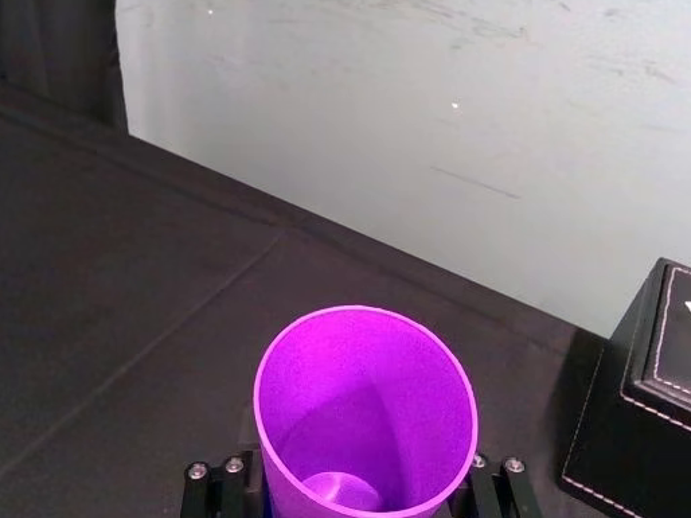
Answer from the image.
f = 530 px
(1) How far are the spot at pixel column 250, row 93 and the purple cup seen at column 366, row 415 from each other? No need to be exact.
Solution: 72 cm
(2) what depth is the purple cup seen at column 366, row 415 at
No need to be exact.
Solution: 18 cm
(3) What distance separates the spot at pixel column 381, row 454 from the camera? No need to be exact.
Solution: 19 cm
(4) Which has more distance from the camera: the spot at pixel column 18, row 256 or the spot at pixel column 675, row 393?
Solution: the spot at pixel column 18, row 256
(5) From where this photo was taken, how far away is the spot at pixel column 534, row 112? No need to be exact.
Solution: 62 cm
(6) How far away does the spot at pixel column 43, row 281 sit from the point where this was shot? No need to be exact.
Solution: 39 cm
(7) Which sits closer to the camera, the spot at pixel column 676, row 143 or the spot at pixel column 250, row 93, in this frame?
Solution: the spot at pixel column 676, row 143
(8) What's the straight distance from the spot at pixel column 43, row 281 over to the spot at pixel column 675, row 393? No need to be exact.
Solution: 41 cm
